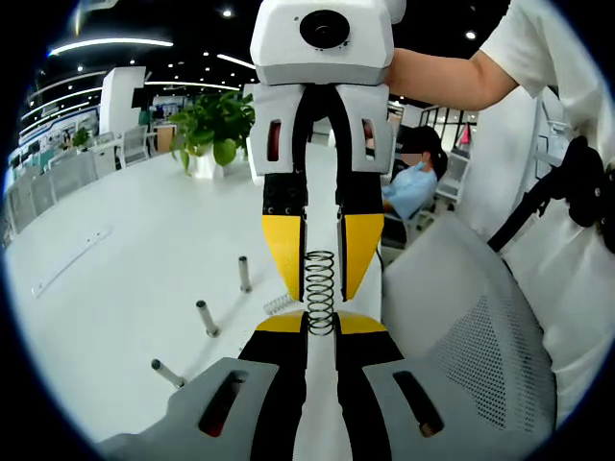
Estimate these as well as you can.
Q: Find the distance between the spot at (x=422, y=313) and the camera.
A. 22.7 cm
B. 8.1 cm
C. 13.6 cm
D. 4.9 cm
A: A
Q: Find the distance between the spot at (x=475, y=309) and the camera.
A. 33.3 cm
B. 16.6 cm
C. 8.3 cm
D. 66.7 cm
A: B
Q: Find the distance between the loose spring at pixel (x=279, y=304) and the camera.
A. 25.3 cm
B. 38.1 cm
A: A
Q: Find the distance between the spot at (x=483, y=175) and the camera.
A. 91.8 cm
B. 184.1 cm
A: B
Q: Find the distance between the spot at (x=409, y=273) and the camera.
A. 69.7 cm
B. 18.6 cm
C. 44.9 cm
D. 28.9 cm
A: D
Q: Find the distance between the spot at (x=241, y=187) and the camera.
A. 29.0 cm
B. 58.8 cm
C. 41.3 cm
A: B
